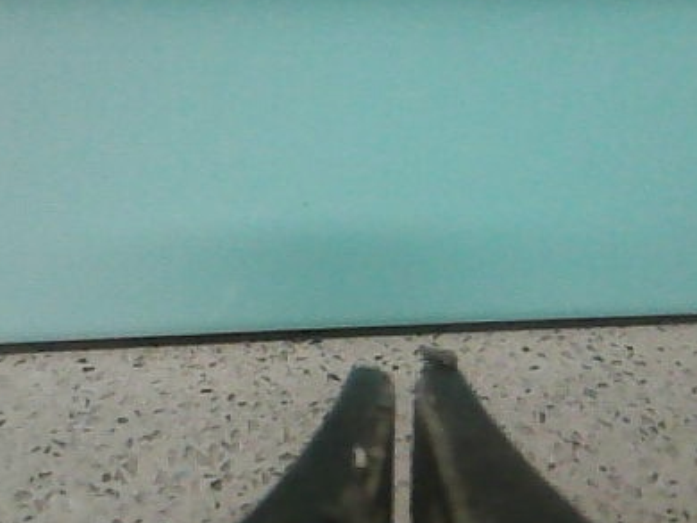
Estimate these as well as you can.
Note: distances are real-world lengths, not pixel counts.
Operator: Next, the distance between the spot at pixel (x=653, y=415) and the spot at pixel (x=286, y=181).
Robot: 9.2cm.
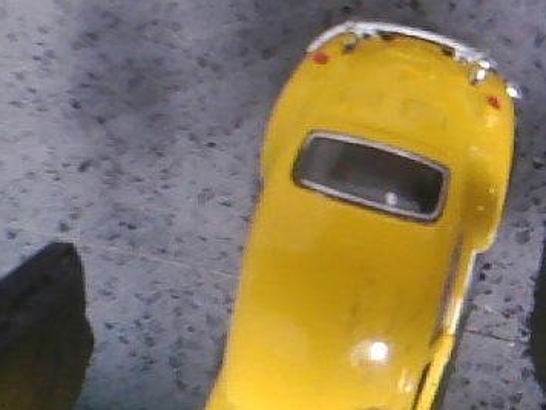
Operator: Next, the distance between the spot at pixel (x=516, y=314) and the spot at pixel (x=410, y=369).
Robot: 1.8cm.
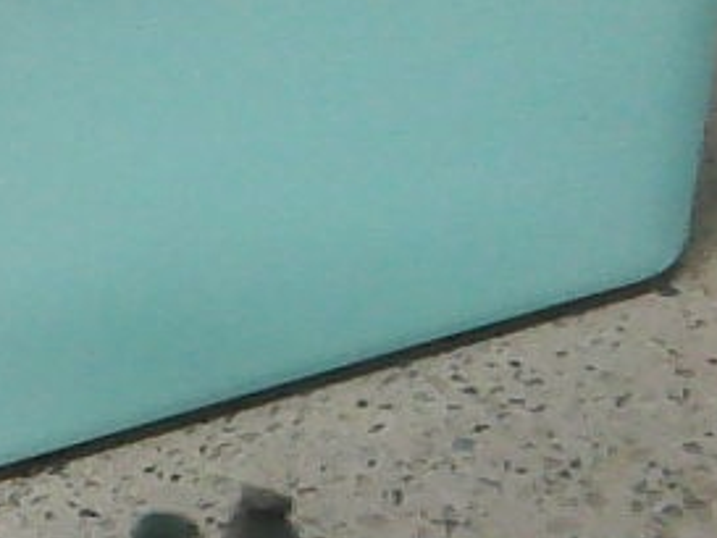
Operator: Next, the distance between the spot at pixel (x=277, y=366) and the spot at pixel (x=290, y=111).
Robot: 4.4cm.
